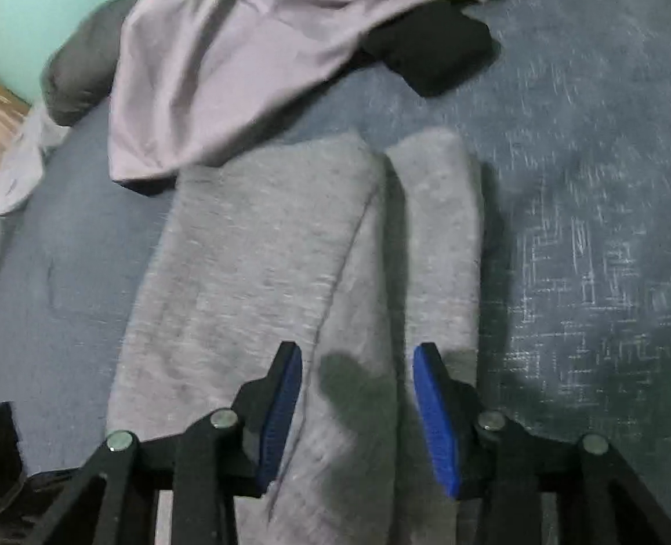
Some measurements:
(1) The surface at (552, 102) and the lilac garment at (265, 37): how much farther off is the second one in cm? No need to be exact.
Solution: by 11 cm
(2) What is the distance between the lilac garment at (265, 37) and the surface at (516, 379), measured point to point in cm? No need to be exact.
Solution: roughly 36 cm
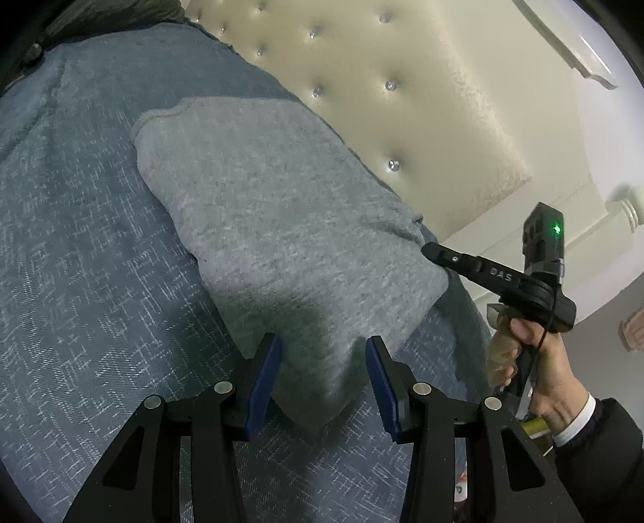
(3) The surface at (257, 99) and the cream tufted headboard at (403, 81): how much farther off is the second one in cm? No need to be exact.
Solution: by 5 cm
(4) What is the distance between the cream tufted headboard at (403, 81) and the grey folded garment at (282, 209), measured point to point in cm? No need to be exact.
Solution: roughly 31 cm
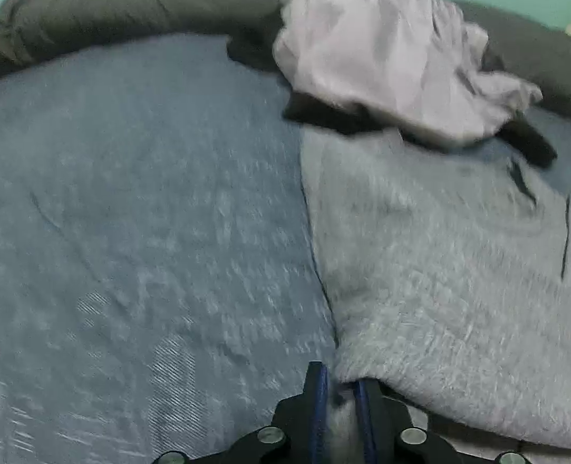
(5) The blue bedspread at (102, 243) and the surface at (110, 58): how much farther off is the second one in cm? No need to be exact.
Solution: by 28 cm
(6) What is the distance between the crumpled pale lilac garment at (392, 48) and the blue bedspread at (102, 243), measured point to point in cm? No need to be exact.
Solution: roughly 36 cm
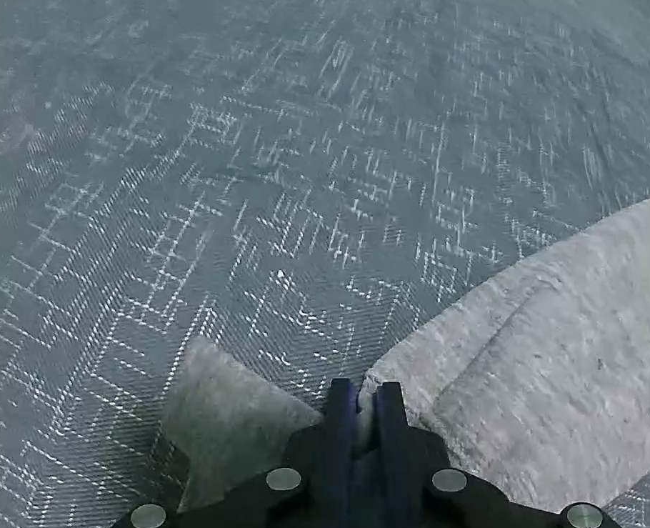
(7) The surface at (607, 330) and the surface at (53, 41): how much farther off is the second one in cm? No need to be exact.
Solution: by 7 cm
(8) What is the distance between the surface at (598, 483) and the surface at (28, 157), measured point to point in cm? No need to be exact.
Solution: roughly 25 cm
